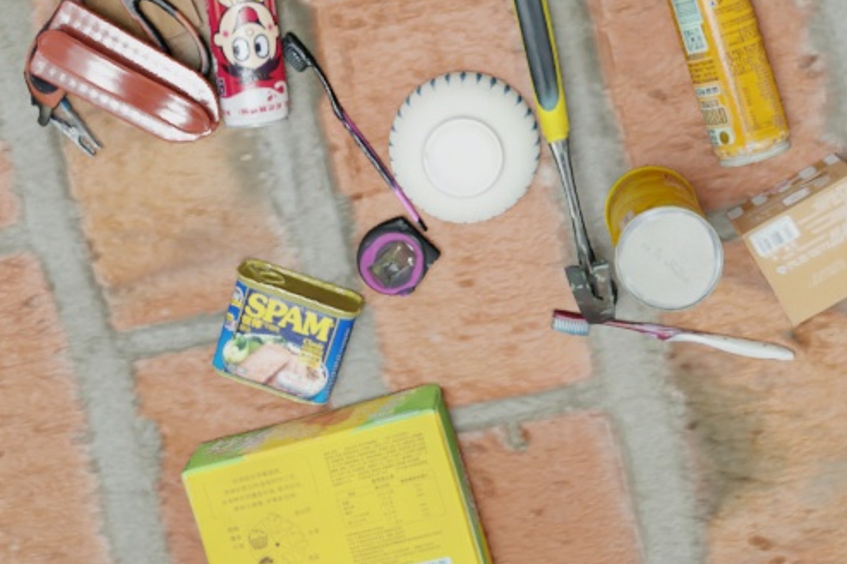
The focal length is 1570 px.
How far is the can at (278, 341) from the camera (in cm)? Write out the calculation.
Edge pixels: (227, 312), (344, 351)
Physical span across the view ≈ 9.6 cm
Span in pixels = √((344 − 227)² + (351 − 312)²) = 123 px
Depth = focal length × physical span / span in pixels = 1570 × 9.6 / 123 = 122.5 cm
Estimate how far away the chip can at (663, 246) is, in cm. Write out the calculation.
Edge pixels: (663, 166), (664, 310)
Physical span across the view ≈ 10.2 cm
Span in pixels = √((664 − 663)² + (310 − 166)²) = 144 px
Depth = focal length × physical span / span in pixels = 1570 × 10.2 / 144 = 111.2 cm
